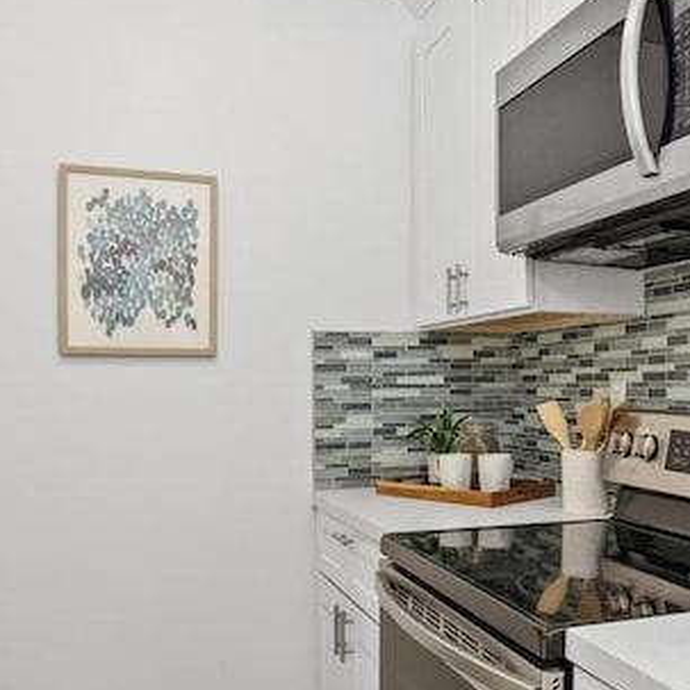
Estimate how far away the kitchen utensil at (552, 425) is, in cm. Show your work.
Edge pixels: (548, 400), (565, 450)
True size ≈ 13.1 cm
Size in the image = √((565 − 548)² + (450 − 400)²) = 53 px
Focal length ≈ 870 px
Distance = focal length × true size / size in the image = 870 × 13.1 / 53 = 215.0 cm
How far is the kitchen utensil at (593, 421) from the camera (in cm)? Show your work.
Edge pixels: (593, 399), (593, 450)
True size ≈ 12.1 cm
Size in the image = 450 − 399 = 51 px
Distance = focal length × true size / size in the image = 870 × 12.1 / 51 = 206.4 cm
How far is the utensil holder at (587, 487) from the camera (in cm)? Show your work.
Edge pixels: (580, 449), (586, 518)
True size ≈ 16.4 cm
Size in the image = √((586 − 580)² + (518 − 449)²) = 69 px
Distance = focal length × true size / size in the image = 870 × 16.4 / 69 = 206.8 cm
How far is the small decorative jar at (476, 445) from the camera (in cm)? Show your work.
Edge pixels: (490, 420), (471, 488)
True size ≈ 19.9 cm
Size in the image = √((490 − 471)² + (488 − 420)²) = 71 px
Distance = focal length × true size / size in the image = 870 × 19.9 / 71 = 243.8 cm
